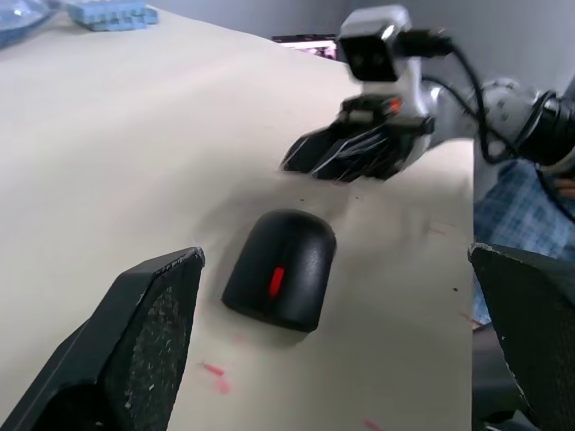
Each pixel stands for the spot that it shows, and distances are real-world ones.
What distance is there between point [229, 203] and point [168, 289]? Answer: 25.5 cm.
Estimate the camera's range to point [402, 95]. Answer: 28.1 cm.
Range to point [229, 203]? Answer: 33.3 cm.
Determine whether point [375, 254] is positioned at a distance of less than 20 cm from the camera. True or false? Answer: False.
